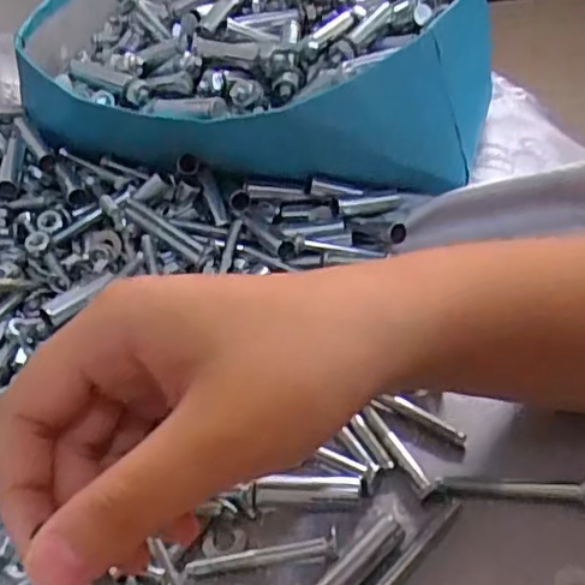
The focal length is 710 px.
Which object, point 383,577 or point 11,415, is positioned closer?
point 11,415

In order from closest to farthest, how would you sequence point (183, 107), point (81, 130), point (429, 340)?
point (429, 340) < point (183, 107) < point (81, 130)

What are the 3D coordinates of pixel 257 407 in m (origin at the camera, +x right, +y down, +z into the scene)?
(-0.009, 0.028, 0.175)

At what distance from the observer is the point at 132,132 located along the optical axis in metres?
0.381

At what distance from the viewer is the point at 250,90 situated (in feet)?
1.189

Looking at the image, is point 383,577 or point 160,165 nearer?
point 383,577

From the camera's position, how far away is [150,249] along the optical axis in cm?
34.9

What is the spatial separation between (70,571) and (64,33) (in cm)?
40.0

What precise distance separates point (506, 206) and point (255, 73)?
15.0cm

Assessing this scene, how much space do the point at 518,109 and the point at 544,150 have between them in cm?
5.1

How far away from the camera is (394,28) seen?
394 mm

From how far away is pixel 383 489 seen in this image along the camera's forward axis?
27.4 cm

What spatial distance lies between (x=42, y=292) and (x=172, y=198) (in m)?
0.085

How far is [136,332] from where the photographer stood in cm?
18.4

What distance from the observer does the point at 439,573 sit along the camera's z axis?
0.248 metres

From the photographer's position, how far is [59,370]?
0.607 ft

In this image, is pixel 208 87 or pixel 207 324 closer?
pixel 207 324

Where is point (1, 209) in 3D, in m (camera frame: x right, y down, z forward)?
(-0.158, -0.045, 0.380)

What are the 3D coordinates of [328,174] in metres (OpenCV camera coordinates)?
(0.019, -0.065, 0.391)

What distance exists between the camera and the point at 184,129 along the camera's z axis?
365 millimetres

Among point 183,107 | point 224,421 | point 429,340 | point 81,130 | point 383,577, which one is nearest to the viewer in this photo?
point 224,421

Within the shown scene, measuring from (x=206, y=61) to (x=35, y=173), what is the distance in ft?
0.382

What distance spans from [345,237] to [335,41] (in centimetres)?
10.6
